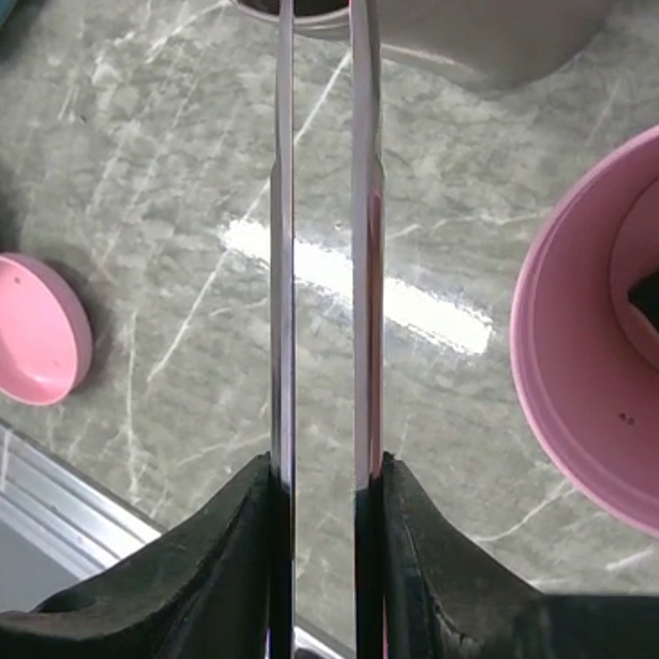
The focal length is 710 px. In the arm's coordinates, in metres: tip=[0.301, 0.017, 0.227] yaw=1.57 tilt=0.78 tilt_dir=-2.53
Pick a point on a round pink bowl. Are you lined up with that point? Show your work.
Round pink bowl: pixel (20, 317)
Spot straight below the gripper: (574, 319)
Offset right in the image ≈ -0.393 m
Offset up in the image ≈ -0.030 m
Image right, in the arm's axes = (cos(yaw), sin(yaw)) = (cos(1.57), sin(1.57)) = (0.001, 1.000)
Image up, in the arm's axes = (-sin(yaw), cos(yaw)) = (-1.000, 0.001)
Move = offset right × image right + offset up × image up = -0.393 × (0.001, 1.000) + (-0.030) × (-1.000, 0.001) = (0.030, -0.393) m
Target = tip + move = (0.301, 0.017) + (0.030, -0.393) = (0.331, -0.376) m
Distance to move = √(0.030² + (-0.393)²) = 0.394 m
Lined up (within 0.02 m)? 0.394 ≥ 0.02, so no
